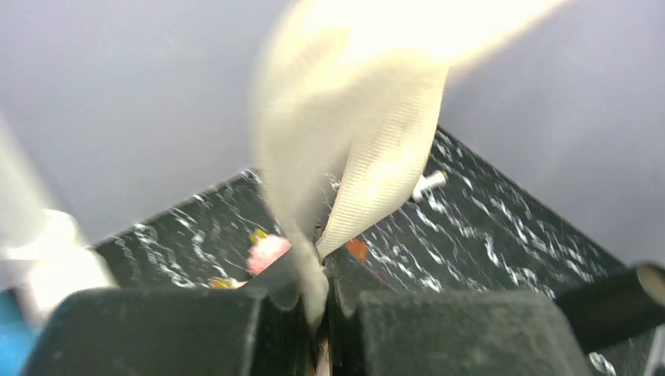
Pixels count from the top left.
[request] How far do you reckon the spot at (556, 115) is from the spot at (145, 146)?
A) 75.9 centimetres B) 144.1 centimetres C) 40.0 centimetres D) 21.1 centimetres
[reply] A)
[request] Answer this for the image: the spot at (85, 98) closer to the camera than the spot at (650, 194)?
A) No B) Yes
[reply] B)
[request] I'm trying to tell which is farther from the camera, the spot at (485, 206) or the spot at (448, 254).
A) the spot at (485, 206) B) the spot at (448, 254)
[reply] A)
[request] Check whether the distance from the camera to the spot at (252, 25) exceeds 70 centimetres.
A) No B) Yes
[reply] A)
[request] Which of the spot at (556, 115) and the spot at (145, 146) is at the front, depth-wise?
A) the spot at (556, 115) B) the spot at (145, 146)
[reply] B)
